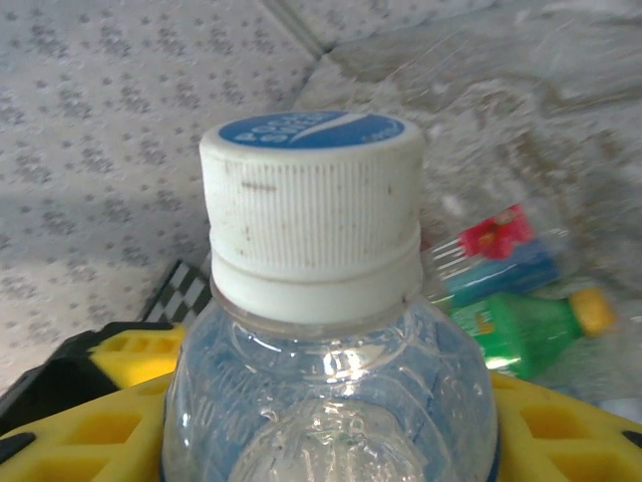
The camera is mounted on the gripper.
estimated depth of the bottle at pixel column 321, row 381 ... 0.068 metres
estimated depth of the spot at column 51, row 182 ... 0.593 metres
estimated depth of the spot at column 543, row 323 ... 0.251 metres
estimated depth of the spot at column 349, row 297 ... 0.068 metres
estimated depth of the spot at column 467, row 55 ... 0.477 metres
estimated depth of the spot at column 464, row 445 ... 0.065 metres
